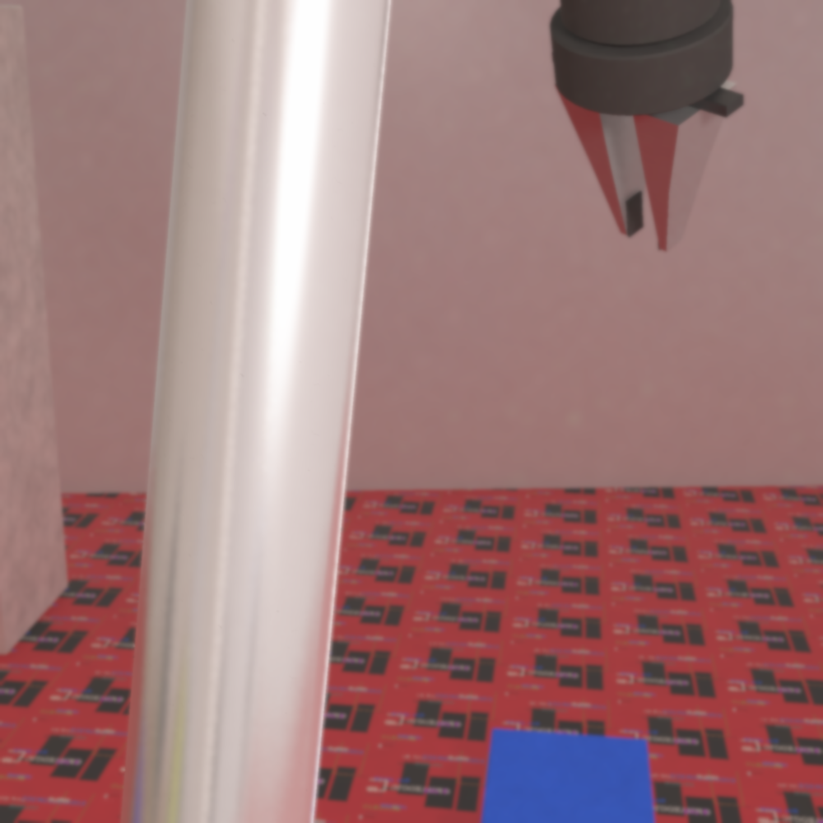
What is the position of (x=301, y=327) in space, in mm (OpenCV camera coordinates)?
(-22, -17, 253)

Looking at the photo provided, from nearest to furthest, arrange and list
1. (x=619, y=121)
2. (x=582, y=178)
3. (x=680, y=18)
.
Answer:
(x=680, y=18), (x=619, y=121), (x=582, y=178)

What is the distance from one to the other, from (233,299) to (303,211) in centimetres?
2.2

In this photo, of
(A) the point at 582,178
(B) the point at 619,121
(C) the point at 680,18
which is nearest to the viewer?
(C) the point at 680,18

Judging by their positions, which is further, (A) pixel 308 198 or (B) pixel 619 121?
(B) pixel 619 121

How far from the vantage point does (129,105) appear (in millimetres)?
3107

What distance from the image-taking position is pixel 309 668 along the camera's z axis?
266 millimetres

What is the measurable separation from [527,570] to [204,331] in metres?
2.729

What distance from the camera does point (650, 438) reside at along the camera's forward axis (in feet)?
11.261

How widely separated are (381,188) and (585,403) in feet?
2.590

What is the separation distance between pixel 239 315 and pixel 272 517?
4.1 centimetres

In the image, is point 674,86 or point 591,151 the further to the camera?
point 591,151

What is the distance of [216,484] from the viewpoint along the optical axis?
253 mm

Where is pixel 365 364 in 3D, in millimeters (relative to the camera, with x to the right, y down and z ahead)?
(-120, -124, 3330)

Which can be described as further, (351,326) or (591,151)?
(591,151)

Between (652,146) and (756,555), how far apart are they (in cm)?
262.9

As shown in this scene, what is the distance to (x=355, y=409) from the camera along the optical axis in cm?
336.5

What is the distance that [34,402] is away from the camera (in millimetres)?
2602

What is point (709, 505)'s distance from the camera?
3343 millimetres

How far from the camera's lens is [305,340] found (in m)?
0.253

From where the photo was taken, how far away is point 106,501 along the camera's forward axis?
10.940 ft

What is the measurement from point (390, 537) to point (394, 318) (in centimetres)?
57.9

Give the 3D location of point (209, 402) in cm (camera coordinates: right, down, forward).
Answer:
(-4.0, -0.2, 25.2)
